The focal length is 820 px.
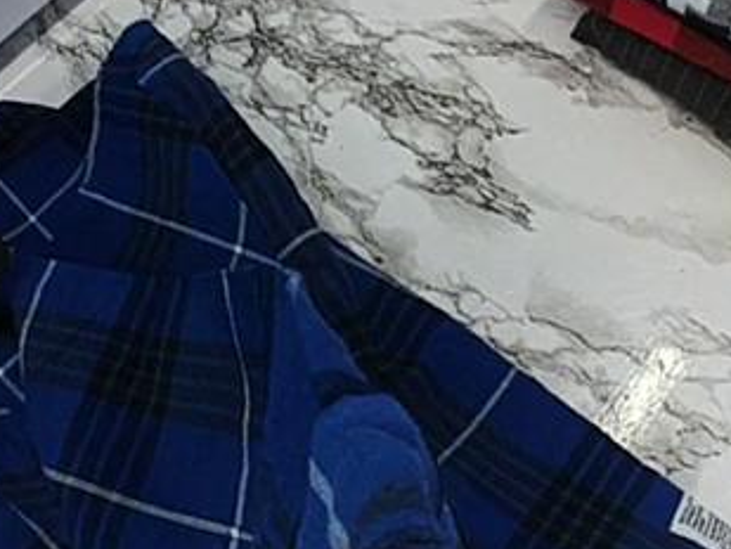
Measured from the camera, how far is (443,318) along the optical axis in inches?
14.89

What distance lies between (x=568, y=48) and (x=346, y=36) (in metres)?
0.129

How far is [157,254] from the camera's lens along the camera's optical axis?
15.91 inches

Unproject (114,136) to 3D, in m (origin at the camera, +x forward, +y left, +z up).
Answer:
(0.416, 0.133, 0.073)

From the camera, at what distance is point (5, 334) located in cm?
38.9

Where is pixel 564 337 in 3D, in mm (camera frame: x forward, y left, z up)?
(378, -94, -30)

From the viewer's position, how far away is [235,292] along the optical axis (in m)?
0.373

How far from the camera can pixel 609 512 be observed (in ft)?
1.064

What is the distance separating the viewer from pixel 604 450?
344 millimetres

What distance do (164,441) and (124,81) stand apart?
0.623 feet

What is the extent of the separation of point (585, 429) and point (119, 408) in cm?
20.7

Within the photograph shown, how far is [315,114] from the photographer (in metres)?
0.445

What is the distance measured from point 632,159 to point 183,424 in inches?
10.19

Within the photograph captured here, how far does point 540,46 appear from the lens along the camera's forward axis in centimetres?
44.2

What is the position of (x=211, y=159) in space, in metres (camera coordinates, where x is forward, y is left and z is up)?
(0.395, 0.076, 0.056)

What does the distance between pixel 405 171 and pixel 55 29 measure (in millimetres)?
267

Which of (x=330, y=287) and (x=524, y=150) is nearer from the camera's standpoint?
(x=330, y=287)

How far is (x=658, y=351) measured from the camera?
368 millimetres

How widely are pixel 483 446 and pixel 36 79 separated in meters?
0.360
